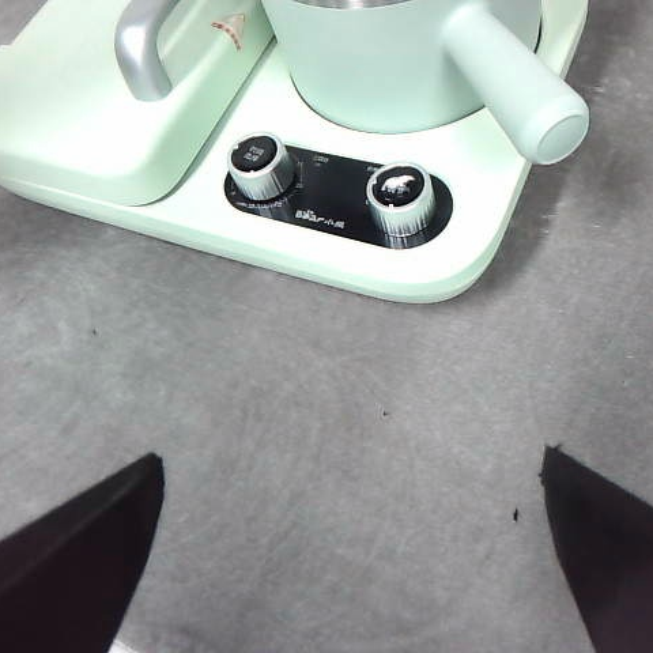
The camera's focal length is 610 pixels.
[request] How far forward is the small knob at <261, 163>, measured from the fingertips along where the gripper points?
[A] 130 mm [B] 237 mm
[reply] [B] 237 mm
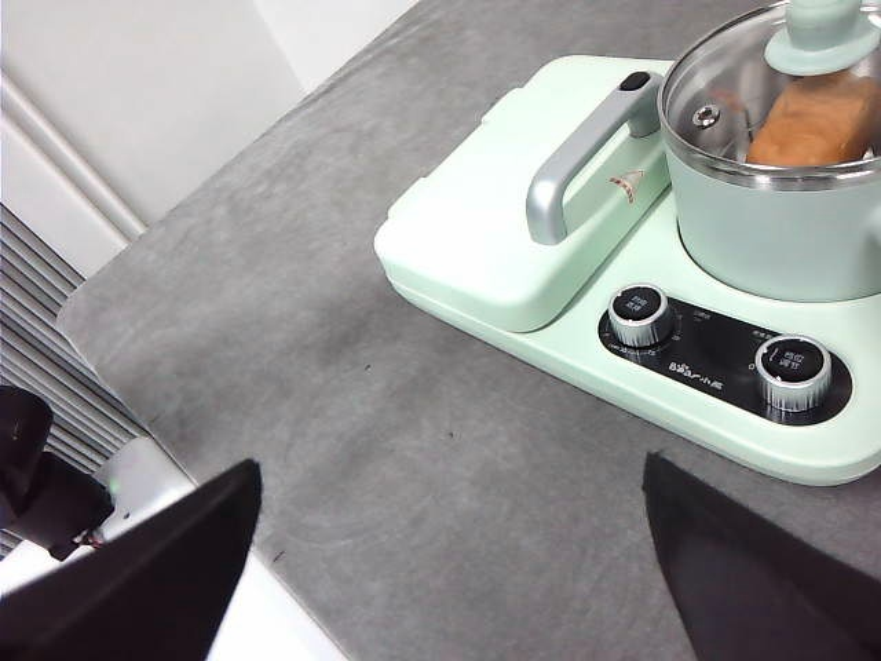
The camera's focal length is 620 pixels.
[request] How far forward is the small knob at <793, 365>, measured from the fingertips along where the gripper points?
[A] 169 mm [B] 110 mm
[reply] [A] 169 mm
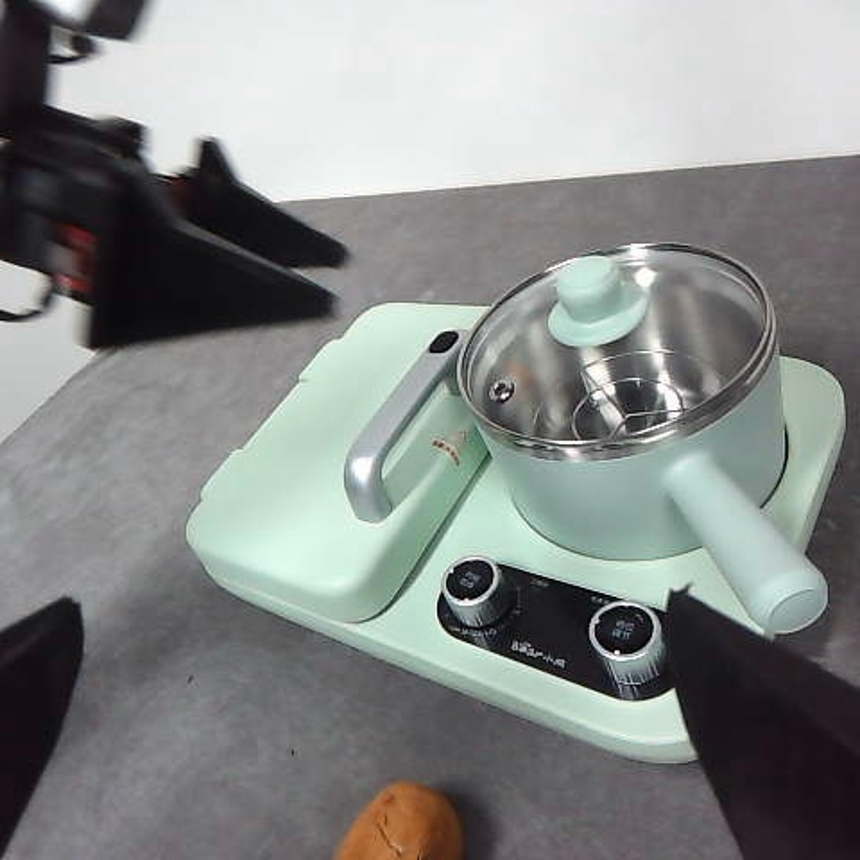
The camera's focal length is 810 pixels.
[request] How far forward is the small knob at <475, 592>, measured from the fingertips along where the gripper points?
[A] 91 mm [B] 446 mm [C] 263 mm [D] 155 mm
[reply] [C] 263 mm
